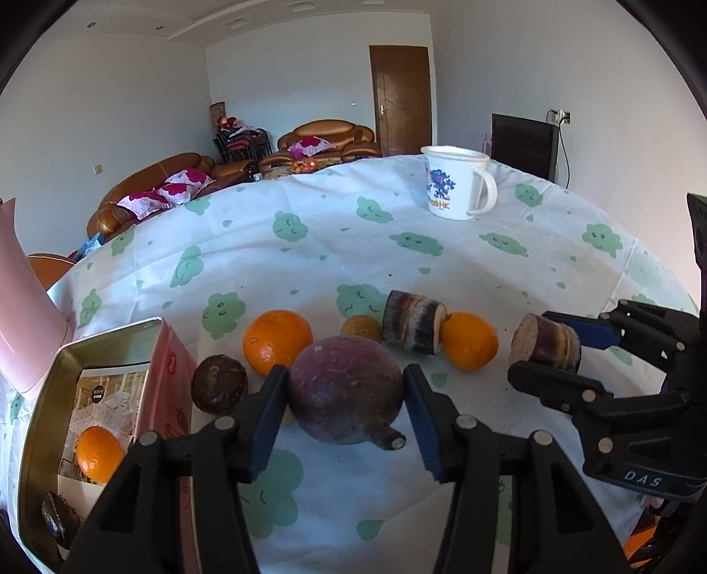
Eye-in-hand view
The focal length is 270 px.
How far is point (356,241) from point (352,360)? Measure in m.
0.22 m
How far is point (289,117) from point (228,132)? Measure in m.
0.96 m
How far is point (426,418) from point (316,141)? Measure in m.
3.57 m
What's the camera depth reading for point (289,117)? Measure in m.
3.35 m
I wonder if point (356,241) is further away from the camera than point (352,360). Reply YES or NO.
YES
Does point (228,132) lie beyond 2 m of the camera? Reply YES or NO.
YES
